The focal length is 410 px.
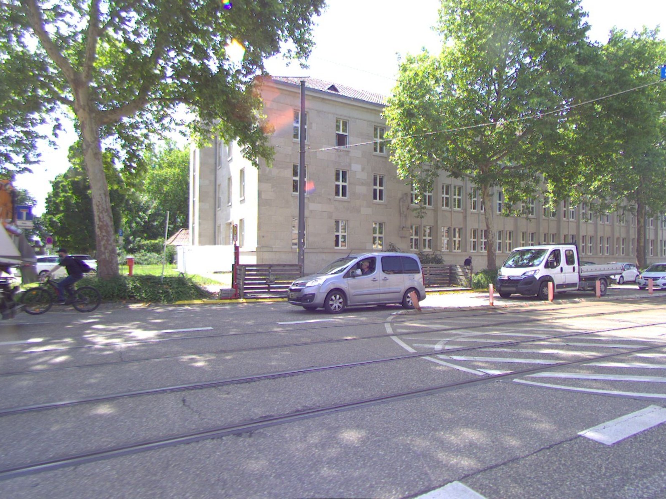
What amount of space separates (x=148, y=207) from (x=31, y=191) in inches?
2121

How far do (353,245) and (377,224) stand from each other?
9.88 ft

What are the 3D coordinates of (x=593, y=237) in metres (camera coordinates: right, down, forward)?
(28.79, -1.31, 44.80)

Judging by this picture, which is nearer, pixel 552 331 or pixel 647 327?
pixel 552 331

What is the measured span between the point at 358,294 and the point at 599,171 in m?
21.7

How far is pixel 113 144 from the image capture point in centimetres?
2032

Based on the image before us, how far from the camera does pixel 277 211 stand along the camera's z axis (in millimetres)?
27196

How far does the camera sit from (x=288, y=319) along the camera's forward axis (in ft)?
31.5

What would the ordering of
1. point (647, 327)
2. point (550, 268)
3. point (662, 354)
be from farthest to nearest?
point (550, 268), point (647, 327), point (662, 354)

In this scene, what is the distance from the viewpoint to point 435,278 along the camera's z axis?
83.3 feet

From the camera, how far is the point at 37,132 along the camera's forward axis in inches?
732

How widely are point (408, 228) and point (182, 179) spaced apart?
45277 millimetres

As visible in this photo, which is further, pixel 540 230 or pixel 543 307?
pixel 540 230

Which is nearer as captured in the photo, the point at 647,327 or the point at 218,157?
the point at 647,327

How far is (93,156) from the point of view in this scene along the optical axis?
554 inches

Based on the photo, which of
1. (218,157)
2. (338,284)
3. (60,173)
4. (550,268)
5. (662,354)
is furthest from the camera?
(60,173)

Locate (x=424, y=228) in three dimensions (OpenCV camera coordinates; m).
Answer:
(7.57, -1.65, 33.80)

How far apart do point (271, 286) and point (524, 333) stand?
40.0 feet

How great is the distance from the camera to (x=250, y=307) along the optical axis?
12.2 metres

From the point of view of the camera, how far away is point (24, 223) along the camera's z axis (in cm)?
858

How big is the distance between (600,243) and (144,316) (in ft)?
164

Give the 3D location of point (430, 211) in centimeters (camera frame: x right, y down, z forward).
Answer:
(807, -304, 3391)

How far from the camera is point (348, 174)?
29.8m
